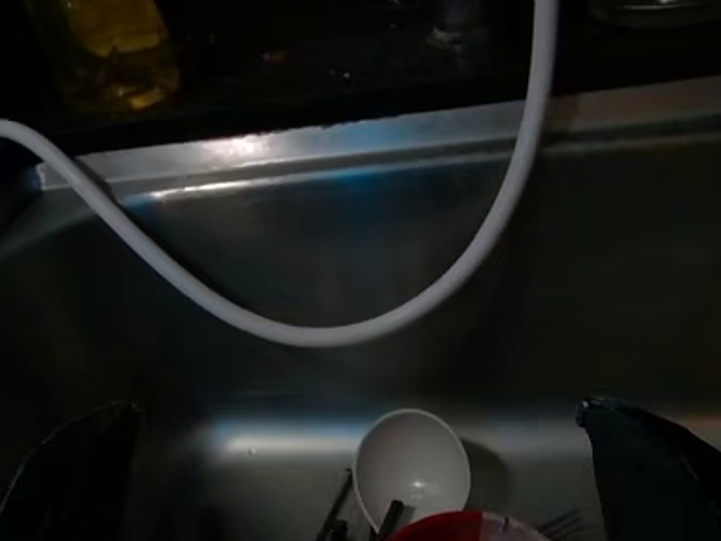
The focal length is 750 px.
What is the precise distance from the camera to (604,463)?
0.099 m

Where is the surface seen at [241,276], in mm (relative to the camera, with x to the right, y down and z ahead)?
(-70, 3, 436)

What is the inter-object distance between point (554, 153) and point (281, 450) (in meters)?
0.251

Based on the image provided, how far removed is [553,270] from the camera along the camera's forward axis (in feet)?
1.337

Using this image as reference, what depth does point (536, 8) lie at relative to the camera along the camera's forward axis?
0.354 metres

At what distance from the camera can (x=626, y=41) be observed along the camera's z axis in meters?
0.386

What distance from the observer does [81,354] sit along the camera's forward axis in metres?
0.424

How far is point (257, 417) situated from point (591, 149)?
0.854ft

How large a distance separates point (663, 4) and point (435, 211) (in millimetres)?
149

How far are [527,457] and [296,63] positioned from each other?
276mm

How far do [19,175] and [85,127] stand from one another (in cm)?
5.0

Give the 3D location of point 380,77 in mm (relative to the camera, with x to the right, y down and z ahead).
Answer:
(10, -104, 411)

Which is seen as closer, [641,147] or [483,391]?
[641,147]

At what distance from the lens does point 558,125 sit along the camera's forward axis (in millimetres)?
379

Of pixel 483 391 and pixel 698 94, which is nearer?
pixel 698 94

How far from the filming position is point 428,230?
409 mm

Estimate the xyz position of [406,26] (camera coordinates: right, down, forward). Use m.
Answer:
(0.026, -0.143, 0.450)

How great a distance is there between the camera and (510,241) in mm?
402

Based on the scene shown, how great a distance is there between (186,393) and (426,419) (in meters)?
0.157

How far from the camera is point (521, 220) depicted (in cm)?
39.5

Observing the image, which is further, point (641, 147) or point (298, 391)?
point (298, 391)
